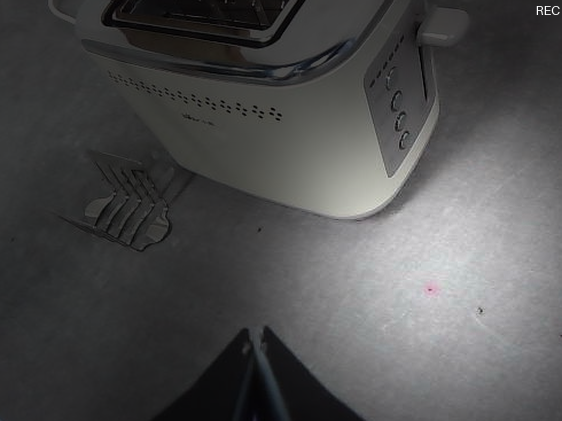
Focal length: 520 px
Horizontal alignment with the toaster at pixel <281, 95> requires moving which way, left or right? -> right
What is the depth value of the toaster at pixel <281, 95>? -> ~30.8 centimeters
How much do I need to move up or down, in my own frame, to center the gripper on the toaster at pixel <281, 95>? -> up: 4.2 centimeters
